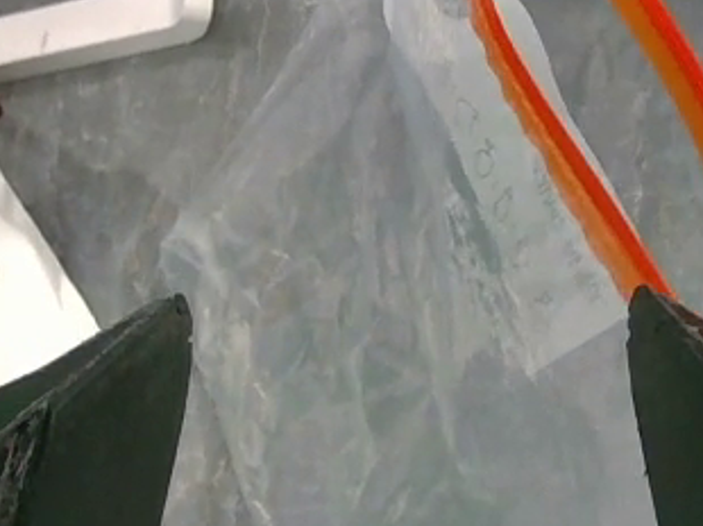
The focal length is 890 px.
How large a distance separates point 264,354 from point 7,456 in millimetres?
337

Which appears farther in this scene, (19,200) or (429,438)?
(19,200)

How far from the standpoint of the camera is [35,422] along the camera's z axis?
9.5 centimetres

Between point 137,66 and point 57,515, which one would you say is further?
point 137,66

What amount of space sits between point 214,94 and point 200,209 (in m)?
0.061

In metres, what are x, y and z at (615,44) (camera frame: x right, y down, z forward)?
(0.122, -0.101, 0.397)

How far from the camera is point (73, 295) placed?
0.450m

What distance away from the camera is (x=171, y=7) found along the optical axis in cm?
45.1

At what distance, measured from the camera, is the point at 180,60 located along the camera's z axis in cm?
46.8

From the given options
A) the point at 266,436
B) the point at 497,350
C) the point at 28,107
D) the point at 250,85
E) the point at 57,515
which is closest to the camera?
the point at 57,515

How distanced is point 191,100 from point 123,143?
0.043m

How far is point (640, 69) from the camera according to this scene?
1.284 feet

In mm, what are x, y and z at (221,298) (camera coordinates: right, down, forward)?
(-62, 16, 435)

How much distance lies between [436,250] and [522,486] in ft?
0.355

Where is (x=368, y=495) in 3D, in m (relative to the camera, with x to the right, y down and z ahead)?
(0.008, 0.101, 0.395)

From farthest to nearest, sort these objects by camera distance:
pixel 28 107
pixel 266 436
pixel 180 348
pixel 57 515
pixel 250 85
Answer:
1. pixel 28 107
2. pixel 250 85
3. pixel 266 436
4. pixel 180 348
5. pixel 57 515

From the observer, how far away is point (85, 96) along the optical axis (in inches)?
19.00

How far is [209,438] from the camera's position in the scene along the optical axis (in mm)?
424

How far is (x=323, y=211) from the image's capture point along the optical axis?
42.6cm

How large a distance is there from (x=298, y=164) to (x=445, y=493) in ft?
0.553

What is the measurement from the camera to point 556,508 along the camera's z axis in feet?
1.209

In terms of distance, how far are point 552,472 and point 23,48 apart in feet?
1.125
